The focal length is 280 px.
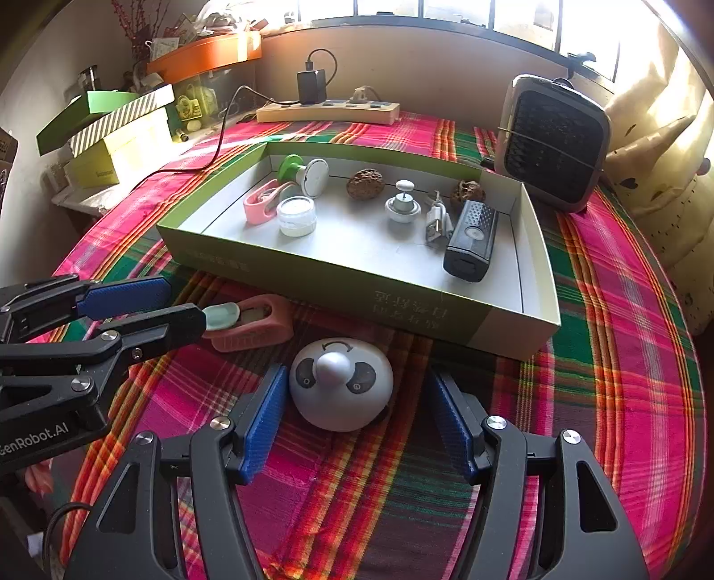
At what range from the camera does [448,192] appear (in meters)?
0.21

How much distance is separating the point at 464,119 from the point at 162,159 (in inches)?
23.03

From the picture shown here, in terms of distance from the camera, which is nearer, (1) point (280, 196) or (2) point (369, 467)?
(2) point (369, 467)

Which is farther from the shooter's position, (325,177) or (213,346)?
(325,177)

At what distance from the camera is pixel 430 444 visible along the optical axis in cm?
10.6

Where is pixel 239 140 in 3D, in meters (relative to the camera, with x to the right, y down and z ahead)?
(-0.180, -0.249, 0.350)

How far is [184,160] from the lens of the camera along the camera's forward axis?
31.9 cm

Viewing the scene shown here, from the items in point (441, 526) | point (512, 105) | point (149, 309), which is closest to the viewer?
point (441, 526)

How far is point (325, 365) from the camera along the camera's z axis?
101 millimetres

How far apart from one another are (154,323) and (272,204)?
135mm

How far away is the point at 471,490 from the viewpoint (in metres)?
0.09

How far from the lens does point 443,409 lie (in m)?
0.09

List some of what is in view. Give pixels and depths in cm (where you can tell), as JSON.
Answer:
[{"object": "green tray", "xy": [312, 277], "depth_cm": 12.7}, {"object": "panda-faced dome", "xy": [341, 383], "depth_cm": 10.1}, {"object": "plaid bench", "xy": [624, 312]}]

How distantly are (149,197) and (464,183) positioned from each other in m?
0.35

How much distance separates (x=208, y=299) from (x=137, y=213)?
0.688 feet

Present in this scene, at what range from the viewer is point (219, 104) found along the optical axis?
44.4cm

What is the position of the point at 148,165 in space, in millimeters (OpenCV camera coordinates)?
(-378, -246, 354)

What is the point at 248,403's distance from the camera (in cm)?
8.6
